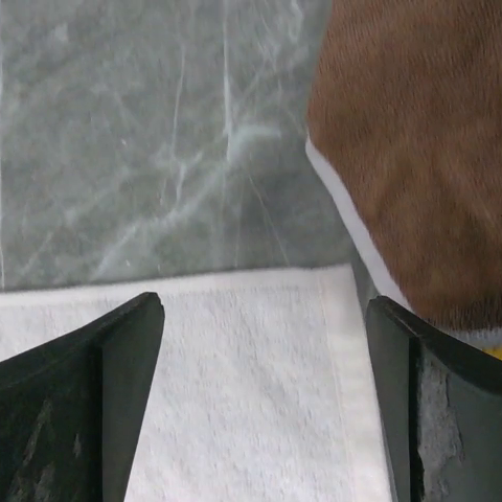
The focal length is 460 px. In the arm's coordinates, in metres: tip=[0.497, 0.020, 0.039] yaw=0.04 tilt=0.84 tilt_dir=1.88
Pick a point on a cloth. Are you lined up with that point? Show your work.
Cloth: at (261, 429)
Spot straight below the gripper: (289, 291)
Error right in the picture ~ -0.012 m
Error up in the picture ~ -0.058 m
Picture right, in the arm's axes = (cos(yaw), sin(yaw)) = (cos(0.04), sin(0.04)) = (0.999, 0.040)
Picture up, in the arm's axes = (-sin(yaw), cos(yaw)) = (-0.040, 0.999)
Move = error right * picture right + error up * picture up = -0.012 * (0.999, 0.040) + (-0.058) * (-0.040, 0.999) = (-0.010, -0.058) m
New position = tip + move = (0.497, 0.020) + (-0.010, -0.058) = (0.487, -0.038) m
Length of the move = sqrt((-0.010)**2 + (-0.058)**2) = 0.059 m
Lined up (within 0.02 m)? 0.059 >= 0.02, so no
